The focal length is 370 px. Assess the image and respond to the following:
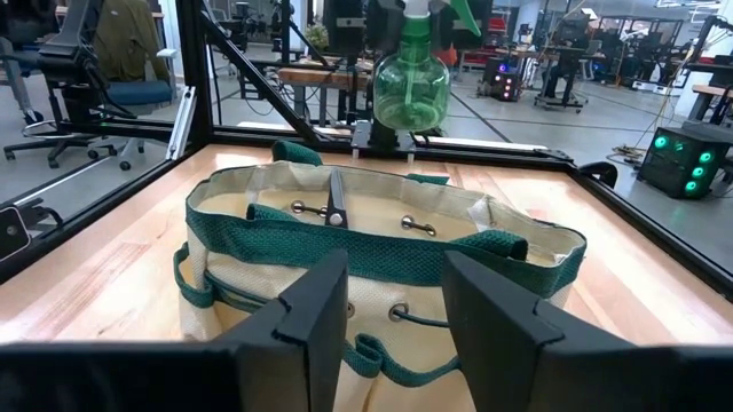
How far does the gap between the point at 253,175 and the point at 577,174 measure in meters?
0.656

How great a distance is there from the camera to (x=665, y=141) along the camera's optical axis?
9.603 feet

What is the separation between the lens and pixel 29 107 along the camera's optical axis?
3.200 m

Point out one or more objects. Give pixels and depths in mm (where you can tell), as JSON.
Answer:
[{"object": "bottle", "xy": [409, 85]}, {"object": "bag", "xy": [378, 247], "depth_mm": 169}]

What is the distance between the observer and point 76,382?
0.112 feet

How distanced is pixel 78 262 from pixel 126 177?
2.520m

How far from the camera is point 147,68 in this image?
9.021 ft

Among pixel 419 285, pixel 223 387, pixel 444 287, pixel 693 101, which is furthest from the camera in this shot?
pixel 693 101

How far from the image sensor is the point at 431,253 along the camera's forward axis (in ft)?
0.551

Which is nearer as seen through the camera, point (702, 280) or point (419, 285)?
point (419, 285)

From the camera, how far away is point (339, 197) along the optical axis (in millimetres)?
236

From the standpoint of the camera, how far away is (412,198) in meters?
0.247

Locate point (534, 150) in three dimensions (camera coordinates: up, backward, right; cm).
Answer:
(11.5, -78.1, 35.7)

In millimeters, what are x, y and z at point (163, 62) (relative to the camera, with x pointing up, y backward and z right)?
(1059, -2746, -1494)

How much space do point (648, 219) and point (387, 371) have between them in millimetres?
527

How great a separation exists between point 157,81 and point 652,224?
10.048 ft

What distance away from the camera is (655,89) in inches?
177.30

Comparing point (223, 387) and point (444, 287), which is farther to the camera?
point (444, 287)
